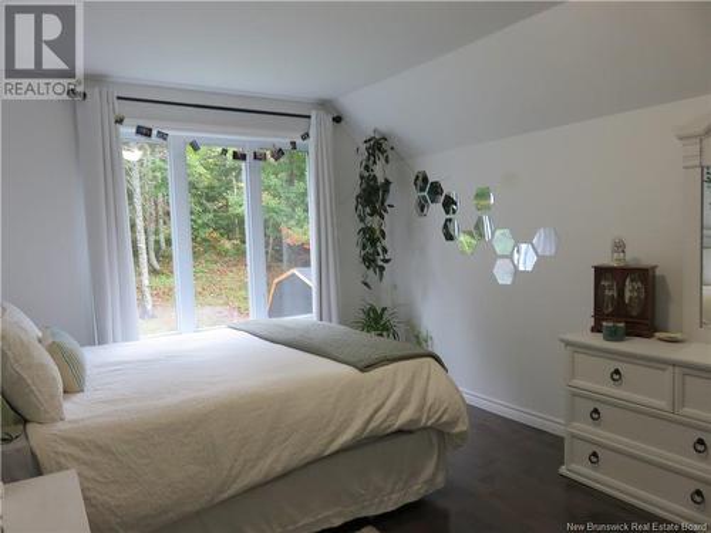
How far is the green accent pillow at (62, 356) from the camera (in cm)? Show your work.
Opposite edges: (53, 328), (81, 392)
Physical size: about 28.8 cm
Size in pixels = sqrt((81 - 53)^2 + (392 - 328)^2) = 70 px
Focal length: about 510 px
Distance from the camera = focal length * physical size / size in pixels = 510 * 28.8 / 70 = 209.8 cm
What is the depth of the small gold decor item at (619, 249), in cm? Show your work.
Opposite edges: (618, 237), (618, 265)
Physical size: about 14.6 cm
Size in pixels = 265 - 237 = 28 px
Distance from the camera = focal length * physical size / size in pixels = 510 * 14.6 / 28 = 265.9 cm
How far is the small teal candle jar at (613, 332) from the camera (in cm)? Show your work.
Opposite edges: (601, 331), (625, 331)
Physical size: about 11.6 cm
Size in pixels = 625 - 601 = 24 px
Distance from the camera = focal length * physical size / size in pixels = 510 * 11.6 / 24 = 246.5 cm
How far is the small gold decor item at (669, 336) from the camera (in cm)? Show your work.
Opposite edges: (653, 336), (685, 338)
Physical size: about 15.3 cm
Size in pixels = sqrt((685 - 653)^2 + (338 - 336)^2) = 32 px
Distance from the camera = focal length * physical size / size in pixels = 510 * 15.3 / 32 = 243.8 cm
